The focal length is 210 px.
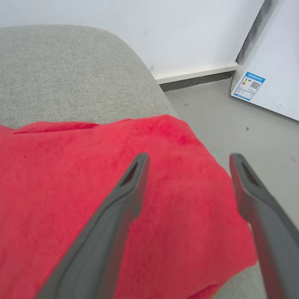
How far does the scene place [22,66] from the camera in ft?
0.745

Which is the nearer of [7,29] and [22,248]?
[22,248]

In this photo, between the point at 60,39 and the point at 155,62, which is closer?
the point at 60,39

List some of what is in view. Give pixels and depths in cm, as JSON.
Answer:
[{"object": "white washing machine", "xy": [294, 83], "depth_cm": 66.9}, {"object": "garment", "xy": [45, 199], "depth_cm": 13.5}]

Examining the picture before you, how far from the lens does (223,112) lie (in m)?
0.808

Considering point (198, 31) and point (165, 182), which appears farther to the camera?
point (198, 31)

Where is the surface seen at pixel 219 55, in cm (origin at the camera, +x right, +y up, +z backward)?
(27.2, 37.0, -75.4)

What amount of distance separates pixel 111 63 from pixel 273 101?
763 mm

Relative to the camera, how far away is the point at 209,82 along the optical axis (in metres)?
0.948

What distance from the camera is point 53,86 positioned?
0.717 ft

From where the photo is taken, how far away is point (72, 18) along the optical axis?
465 mm

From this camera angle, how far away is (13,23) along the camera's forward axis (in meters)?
0.432

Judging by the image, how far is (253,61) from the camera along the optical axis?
2.211 ft

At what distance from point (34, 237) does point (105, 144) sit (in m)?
0.070

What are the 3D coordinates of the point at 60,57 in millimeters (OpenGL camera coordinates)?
(-100, 106, -248)

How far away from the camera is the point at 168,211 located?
141mm

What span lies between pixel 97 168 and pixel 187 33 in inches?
24.41

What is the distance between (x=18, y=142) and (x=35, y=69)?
115 millimetres
